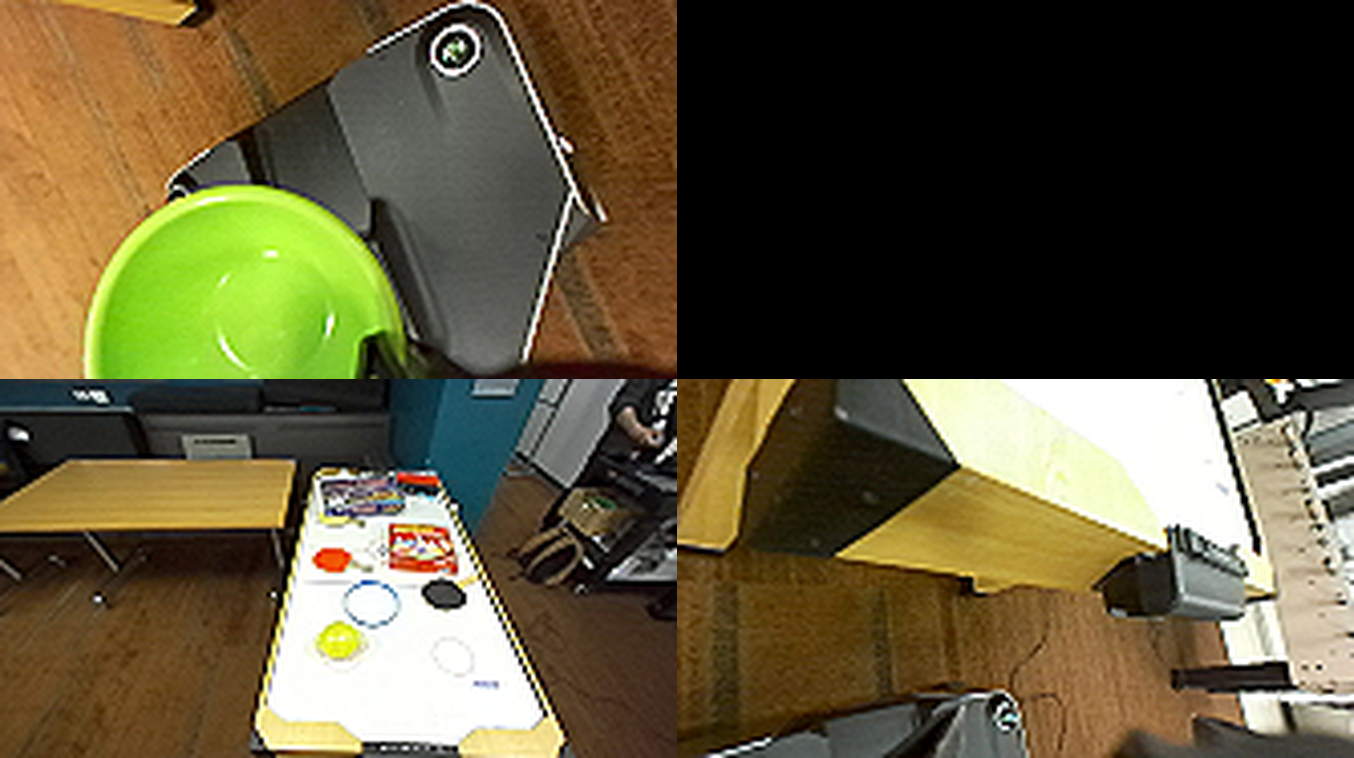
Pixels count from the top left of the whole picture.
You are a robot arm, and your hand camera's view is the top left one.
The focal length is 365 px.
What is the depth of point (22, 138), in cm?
142.9
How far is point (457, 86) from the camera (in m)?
0.42
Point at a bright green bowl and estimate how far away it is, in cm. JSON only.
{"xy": [235, 288], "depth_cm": 17.4}
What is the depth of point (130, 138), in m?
1.15
